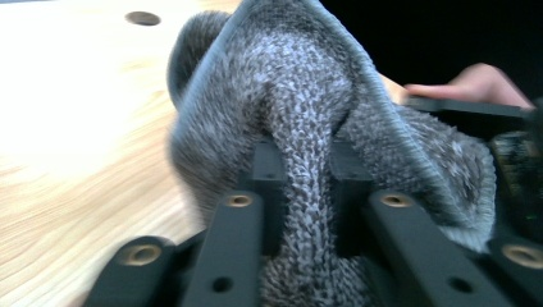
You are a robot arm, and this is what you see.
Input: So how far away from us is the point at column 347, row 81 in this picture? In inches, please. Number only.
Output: 4.4
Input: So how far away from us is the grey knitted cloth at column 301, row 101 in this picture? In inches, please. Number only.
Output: 3.9
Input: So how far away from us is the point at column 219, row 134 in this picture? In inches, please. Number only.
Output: 4.6
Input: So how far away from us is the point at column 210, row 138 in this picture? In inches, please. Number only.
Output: 4.7
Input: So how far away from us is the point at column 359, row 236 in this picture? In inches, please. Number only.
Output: 3.3
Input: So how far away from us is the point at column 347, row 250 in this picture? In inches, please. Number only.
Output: 3.3
